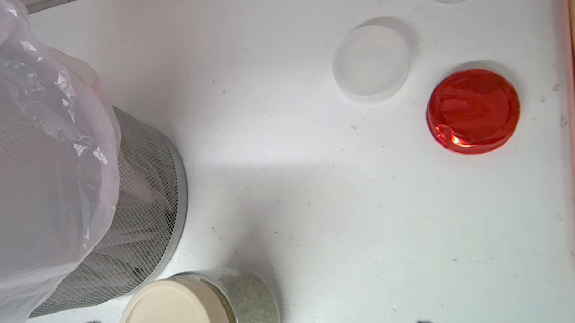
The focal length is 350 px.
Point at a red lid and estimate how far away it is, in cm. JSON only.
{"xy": [475, 100], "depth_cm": 27.9}
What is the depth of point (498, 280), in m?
0.26
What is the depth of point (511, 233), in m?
0.26
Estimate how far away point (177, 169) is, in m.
0.38
